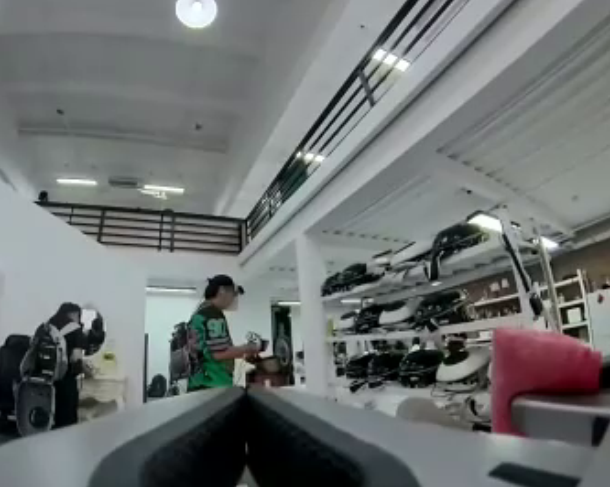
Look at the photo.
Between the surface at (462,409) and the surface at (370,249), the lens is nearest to the surface at (462,409).
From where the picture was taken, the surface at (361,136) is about 2.26 m away.
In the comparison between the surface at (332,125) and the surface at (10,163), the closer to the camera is the surface at (332,125).
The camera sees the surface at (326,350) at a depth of 2.89 m.
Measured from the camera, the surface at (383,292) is 2.76 m away.
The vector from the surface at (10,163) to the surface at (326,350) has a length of 8.09 m.
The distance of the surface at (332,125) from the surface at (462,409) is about 3.05 m.
